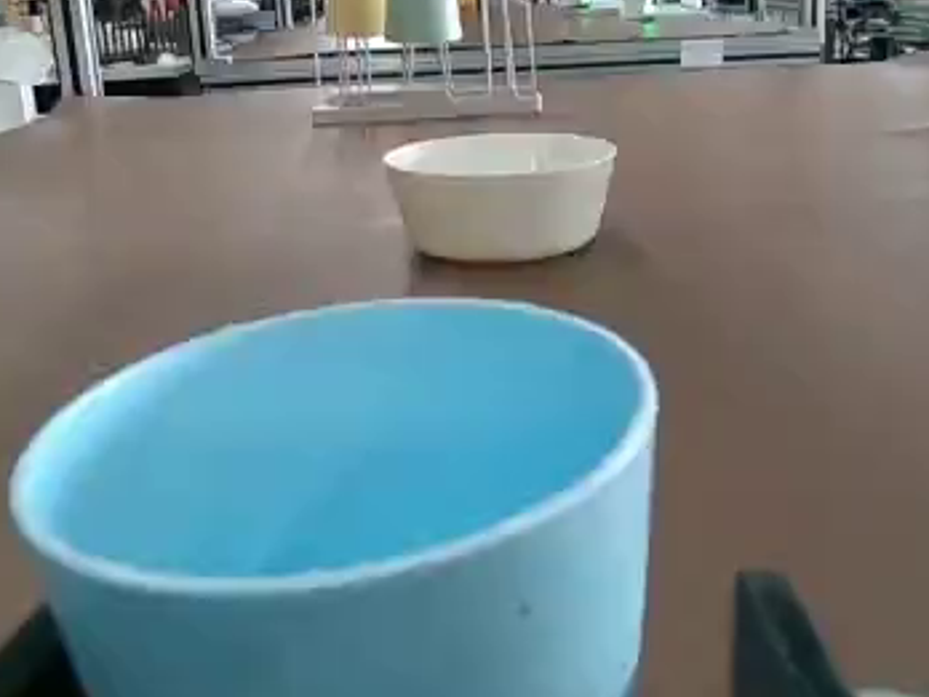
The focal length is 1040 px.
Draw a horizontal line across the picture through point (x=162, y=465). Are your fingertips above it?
No.
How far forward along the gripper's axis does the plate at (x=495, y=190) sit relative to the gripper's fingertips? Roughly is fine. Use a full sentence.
Ignoring sideways offset, the plate at (x=495, y=190) is ahead of the fingertips along the gripper's axis by 13in.
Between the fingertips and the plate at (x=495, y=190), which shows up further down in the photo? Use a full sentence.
In the photo, the fingertips appear further down.
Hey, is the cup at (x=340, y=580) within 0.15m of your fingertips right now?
yes
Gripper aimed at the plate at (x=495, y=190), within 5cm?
yes
